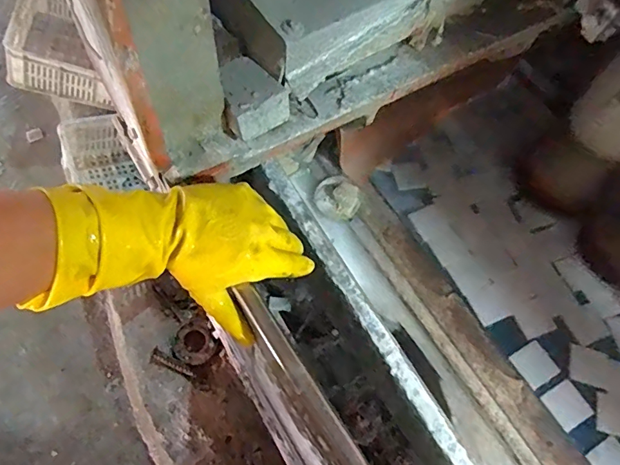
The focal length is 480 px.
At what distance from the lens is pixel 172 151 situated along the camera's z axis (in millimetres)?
448

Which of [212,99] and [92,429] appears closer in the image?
[212,99]

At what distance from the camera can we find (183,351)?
1.08 m

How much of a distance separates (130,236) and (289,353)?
0.533 feet

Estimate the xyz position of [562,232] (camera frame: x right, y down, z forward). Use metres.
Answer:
(0.361, -0.001, 0.713)

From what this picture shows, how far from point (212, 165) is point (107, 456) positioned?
0.91 m

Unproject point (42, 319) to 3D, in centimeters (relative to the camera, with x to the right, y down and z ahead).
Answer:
(-64.1, 20.7, 110.4)

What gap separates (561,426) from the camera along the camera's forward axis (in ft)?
2.00

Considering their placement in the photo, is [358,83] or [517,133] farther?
[517,133]

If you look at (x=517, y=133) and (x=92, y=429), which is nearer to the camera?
(x=517, y=133)

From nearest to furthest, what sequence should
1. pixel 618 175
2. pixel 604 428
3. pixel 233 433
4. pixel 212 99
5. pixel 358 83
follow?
pixel 212 99 < pixel 358 83 < pixel 604 428 < pixel 618 175 < pixel 233 433

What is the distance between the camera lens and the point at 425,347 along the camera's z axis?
2.142ft

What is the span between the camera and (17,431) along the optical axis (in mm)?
1038

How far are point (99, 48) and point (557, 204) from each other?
0.64 metres

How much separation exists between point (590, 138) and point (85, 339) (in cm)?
109.3

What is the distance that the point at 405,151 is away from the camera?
74.5 centimetres

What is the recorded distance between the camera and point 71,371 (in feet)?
3.64

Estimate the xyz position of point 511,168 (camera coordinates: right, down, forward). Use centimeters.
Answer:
(30.0, -9.6, 73.7)

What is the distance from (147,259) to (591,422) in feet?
1.86

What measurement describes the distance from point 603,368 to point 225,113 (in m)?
0.57

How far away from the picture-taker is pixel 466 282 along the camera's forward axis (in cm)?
67.6

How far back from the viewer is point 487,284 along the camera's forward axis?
0.68m

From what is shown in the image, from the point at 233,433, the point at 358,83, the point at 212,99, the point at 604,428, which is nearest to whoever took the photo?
the point at 212,99
